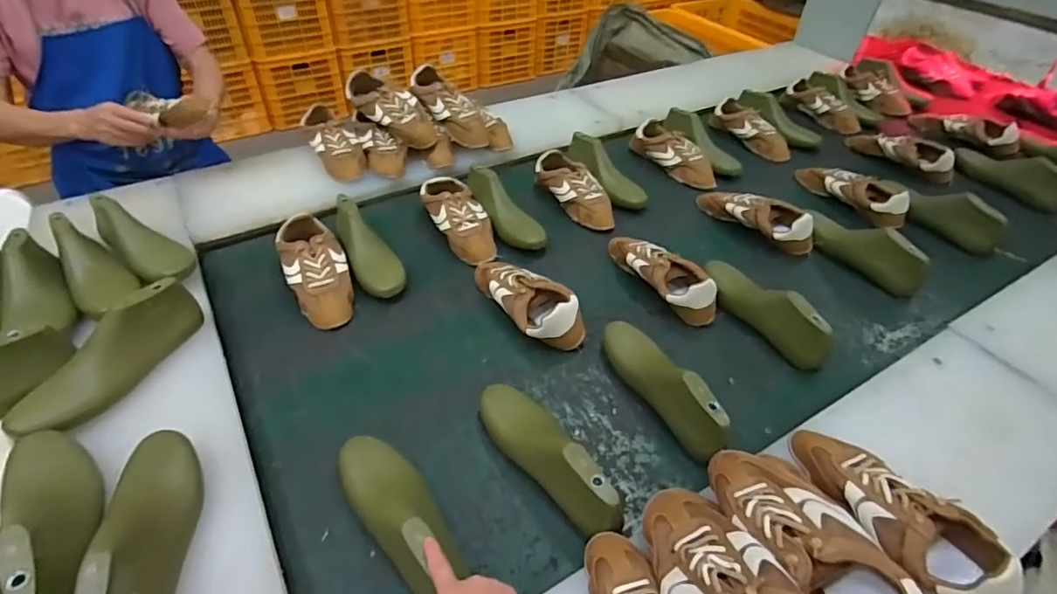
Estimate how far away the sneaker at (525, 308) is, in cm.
92.2
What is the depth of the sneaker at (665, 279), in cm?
98.5
